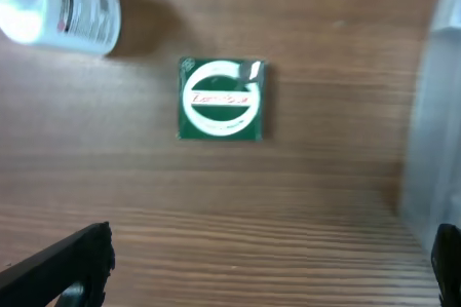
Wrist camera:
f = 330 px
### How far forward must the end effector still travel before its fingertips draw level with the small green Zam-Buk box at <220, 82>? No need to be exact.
Approximately 17 cm

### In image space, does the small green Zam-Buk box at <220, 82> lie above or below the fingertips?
Above

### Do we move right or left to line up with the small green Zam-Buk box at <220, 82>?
Left

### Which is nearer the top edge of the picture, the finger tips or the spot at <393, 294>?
The finger tips

